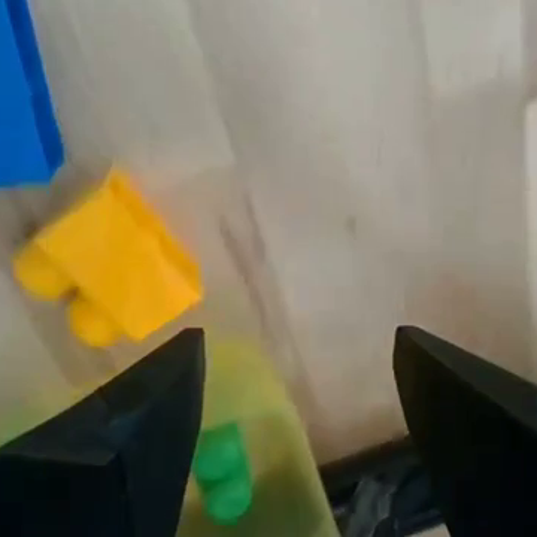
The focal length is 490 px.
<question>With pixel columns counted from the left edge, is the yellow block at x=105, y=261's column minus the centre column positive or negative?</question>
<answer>negative</answer>
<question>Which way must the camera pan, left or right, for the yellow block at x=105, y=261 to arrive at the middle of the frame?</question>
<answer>left</answer>
